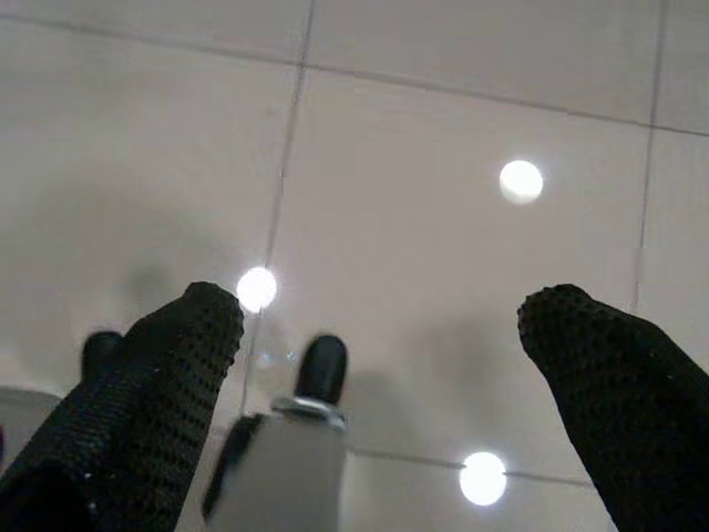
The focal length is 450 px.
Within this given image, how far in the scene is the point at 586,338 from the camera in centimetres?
8.2

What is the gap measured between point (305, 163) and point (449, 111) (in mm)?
217

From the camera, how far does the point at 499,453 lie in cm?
58.7

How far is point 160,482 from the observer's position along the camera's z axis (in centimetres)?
6.4

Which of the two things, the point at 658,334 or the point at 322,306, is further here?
the point at 322,306

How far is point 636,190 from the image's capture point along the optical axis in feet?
2.072

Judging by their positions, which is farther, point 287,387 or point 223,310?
point 287,387

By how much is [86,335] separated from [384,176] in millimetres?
450

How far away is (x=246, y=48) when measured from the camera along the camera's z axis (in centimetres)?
62.3

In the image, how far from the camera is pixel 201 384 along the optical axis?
7.9 centimetres

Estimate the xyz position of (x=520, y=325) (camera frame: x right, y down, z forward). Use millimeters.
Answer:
(35, 13, 95)

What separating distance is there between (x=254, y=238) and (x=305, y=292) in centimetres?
10.0

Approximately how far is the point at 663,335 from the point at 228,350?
8.8 centimetres

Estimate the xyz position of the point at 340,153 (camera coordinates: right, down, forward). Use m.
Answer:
(-0.019, -0.151, 0.611)

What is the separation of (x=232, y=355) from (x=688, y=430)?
3.20 inches

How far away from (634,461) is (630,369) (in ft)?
0.046

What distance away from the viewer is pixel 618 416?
0.234ft

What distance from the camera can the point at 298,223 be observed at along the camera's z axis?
60.3 centimetres

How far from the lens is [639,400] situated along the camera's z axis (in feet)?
0.227

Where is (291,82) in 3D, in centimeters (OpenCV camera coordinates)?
(-8.7, -25.3, 61.9)

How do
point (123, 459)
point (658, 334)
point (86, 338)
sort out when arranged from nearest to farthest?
point (123, 459) < point (658, 334) < point (86, 338)

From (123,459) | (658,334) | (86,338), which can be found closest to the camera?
(123,459)
